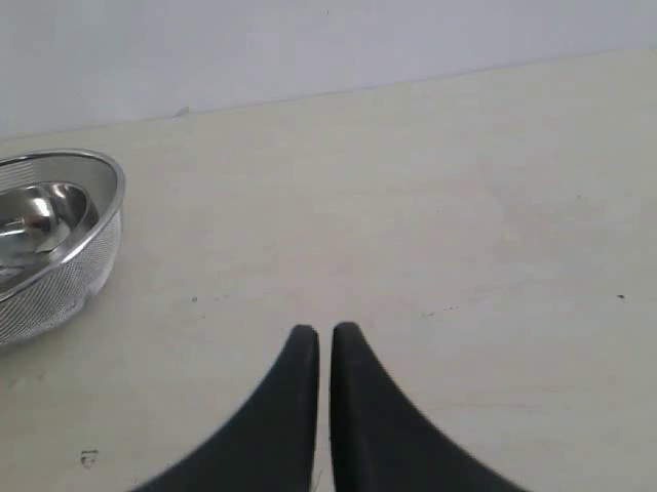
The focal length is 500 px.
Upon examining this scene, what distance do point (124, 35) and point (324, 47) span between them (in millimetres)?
239

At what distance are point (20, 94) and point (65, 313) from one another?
0.44 meters

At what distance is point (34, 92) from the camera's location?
654mm

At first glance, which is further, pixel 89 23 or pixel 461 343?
pixel 89 23

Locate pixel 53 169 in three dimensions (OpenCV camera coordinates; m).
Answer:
(-0.238, -0.048, 0.444)

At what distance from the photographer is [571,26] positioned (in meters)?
0.60

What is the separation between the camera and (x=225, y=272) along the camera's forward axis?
0.39 meters

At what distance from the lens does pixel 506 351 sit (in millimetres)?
296

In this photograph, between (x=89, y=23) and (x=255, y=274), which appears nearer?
(x=255, y=274)

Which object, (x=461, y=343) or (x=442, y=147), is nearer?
(x=461, y=343)

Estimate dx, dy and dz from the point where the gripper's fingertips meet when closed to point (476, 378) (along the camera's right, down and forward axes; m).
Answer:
(0.084, 0.054, 0.164)

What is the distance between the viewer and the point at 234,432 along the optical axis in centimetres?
7.3

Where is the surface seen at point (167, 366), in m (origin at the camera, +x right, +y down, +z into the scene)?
(-0.102, 0.091, 0.326)

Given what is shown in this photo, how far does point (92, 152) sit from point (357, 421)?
16.84 inches

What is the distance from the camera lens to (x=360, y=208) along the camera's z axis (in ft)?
1.43

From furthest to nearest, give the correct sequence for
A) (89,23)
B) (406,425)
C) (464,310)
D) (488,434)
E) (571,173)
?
(89,23) > (571,173) > (464,310) > (488,434) > (406,425)

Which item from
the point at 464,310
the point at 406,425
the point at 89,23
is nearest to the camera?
the point at 406,425

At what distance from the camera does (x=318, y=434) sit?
10.2 cm

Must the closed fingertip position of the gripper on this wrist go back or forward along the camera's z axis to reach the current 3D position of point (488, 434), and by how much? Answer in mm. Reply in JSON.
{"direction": "forward", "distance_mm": 138}

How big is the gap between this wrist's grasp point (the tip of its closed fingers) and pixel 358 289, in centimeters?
23.7

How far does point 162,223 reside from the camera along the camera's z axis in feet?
1.52

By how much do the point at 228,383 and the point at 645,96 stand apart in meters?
0.49

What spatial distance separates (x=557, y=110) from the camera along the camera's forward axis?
1.712 feet

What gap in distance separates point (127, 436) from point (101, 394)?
4.1 cm

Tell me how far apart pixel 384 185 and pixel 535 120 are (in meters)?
0.18

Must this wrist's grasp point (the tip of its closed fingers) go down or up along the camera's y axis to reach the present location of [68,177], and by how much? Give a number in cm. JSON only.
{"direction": "up", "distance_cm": 7.2}

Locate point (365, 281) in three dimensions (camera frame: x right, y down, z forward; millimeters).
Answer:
(28, 40, 361)
